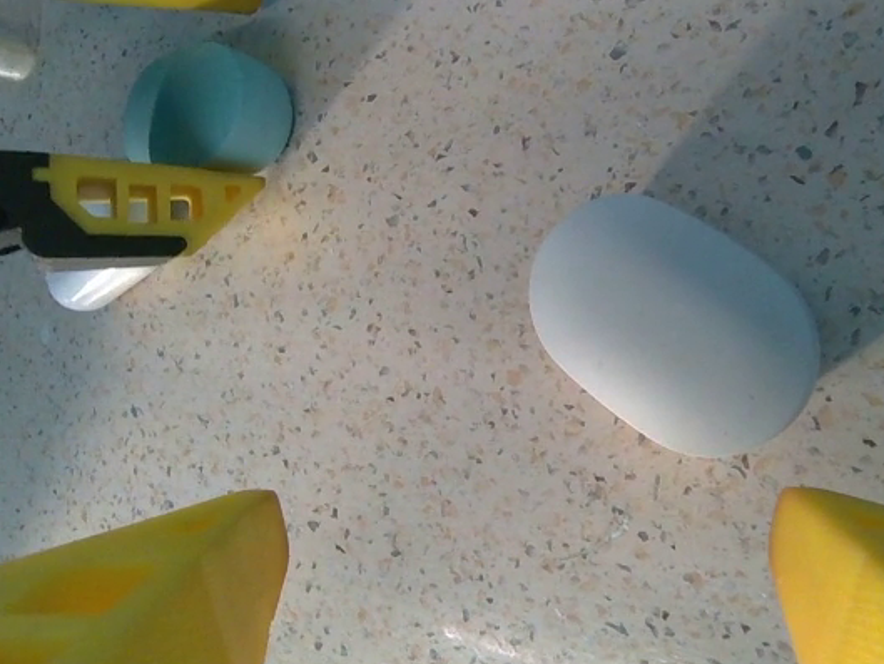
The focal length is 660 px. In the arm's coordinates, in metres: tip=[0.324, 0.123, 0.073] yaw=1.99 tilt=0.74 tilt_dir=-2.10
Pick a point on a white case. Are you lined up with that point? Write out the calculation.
White case: at (674, 326)
Going straight down, the gripper lands at: (656, 462)
Error right in the picture ≈ 0.013 m
Error up in the picture ≈ 0.029 m
Picture right, in the arm's axes = (cos(yaw), sin(yaw)) = (cos(1.99), sin(1.99)) = (-0.407, 0.913)
Picture up, in the arm's axes = (-sin(yaw), cos(yaw)) = (-0.913, -0.407)
Move = error right × picture right + error up × picture up = 0.013 × (-0.407, 0.913) + 0.029 × (-0.913, -0.407) = (-0.032, 0.000) m
New position = tip + move = (0.324, 0.123) + (-0.032, 0.000) = (0.292, 0.123) m
Distance to move = √((-0.032)² + 0.000²) = 0.032 m
Lined up (within 0.02 m)? 0.032 ≥ 0.02, so no
